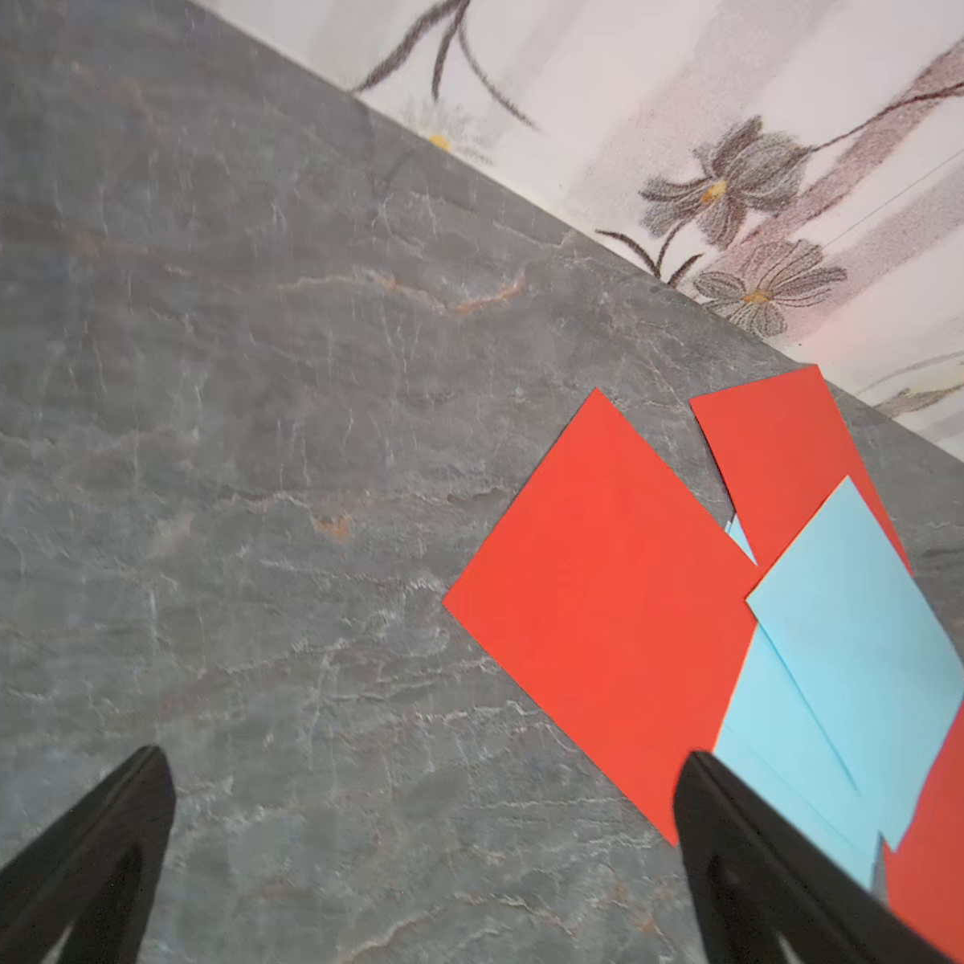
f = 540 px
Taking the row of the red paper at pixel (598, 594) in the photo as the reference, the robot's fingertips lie below it.
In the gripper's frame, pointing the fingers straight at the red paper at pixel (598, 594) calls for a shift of 0.11 m right and 0.13 m down.
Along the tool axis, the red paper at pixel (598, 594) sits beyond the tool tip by 0.21 m.
